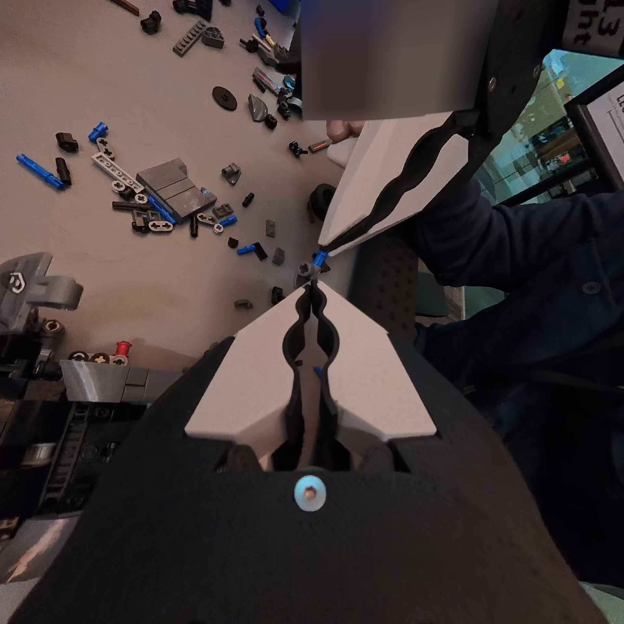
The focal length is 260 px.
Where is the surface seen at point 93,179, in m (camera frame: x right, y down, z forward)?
(-0.146, -0.089, 0.175)

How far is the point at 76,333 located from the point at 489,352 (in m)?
0.413

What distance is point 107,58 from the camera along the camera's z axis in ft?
0.665

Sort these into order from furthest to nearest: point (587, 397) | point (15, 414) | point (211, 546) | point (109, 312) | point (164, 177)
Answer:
point (587, 397)
point (164, 177)
point (109, 312)
point (15, 414)
point (211, 546)

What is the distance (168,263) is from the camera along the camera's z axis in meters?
0.189

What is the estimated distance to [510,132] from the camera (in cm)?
340.1

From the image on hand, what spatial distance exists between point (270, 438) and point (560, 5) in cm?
23.1

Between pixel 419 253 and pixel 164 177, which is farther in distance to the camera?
pixel 419 253

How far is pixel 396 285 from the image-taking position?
309 millimetres

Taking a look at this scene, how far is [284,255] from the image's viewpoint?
245 mm

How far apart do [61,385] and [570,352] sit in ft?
1.348

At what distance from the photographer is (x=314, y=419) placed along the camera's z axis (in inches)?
8.74

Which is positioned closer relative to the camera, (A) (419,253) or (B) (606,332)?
(B) (606,332)

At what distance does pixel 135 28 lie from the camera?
0.734 feet

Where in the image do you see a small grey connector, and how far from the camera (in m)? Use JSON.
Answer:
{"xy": [305, 270], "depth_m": 0.143}

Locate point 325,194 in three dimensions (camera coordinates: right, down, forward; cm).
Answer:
(1.5, -13.2, 29.4)

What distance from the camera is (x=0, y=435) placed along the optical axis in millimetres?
96

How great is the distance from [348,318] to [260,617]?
81 mm
